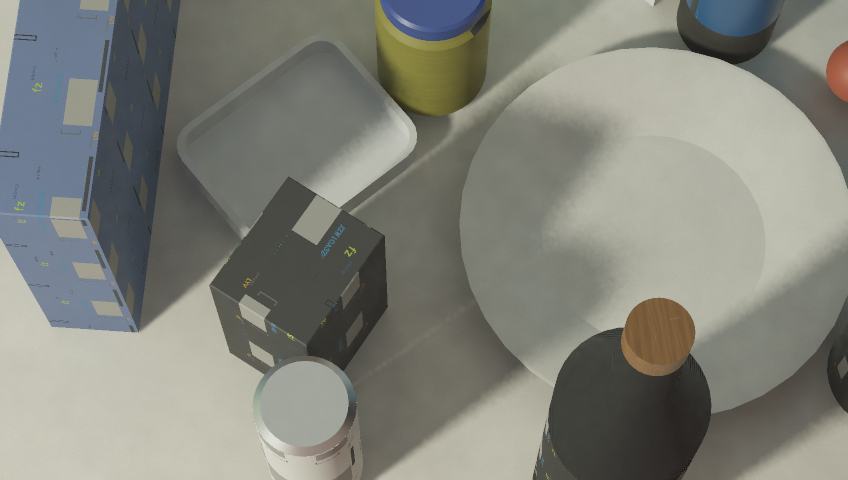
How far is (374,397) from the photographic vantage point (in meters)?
1.140

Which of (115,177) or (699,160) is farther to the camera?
(699,160)

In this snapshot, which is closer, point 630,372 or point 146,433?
point 630,372

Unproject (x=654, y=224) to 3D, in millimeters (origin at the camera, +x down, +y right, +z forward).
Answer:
(-9, 137, 1173)

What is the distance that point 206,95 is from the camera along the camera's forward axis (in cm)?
120.5

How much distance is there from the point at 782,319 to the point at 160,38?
1.306 ft

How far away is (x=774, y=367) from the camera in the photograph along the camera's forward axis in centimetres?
112.6

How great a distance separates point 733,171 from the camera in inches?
46.63

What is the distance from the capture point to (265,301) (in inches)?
40.53

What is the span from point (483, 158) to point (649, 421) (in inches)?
11.94

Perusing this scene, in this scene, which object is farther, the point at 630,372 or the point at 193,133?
the point at 193,133

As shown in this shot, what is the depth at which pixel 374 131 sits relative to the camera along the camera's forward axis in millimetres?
1194

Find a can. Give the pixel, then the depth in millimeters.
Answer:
(308, 421), 997 millimeters

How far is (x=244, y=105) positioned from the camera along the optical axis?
3.934 feet

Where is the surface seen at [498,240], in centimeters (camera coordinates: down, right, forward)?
(0.0, 4.4, 115.8)

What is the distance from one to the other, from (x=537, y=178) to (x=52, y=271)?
11.74 inches

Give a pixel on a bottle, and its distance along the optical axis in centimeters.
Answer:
[628, 402], 89.4 centimeters

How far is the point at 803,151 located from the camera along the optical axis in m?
1.173

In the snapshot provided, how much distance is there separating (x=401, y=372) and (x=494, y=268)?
0.266 feet
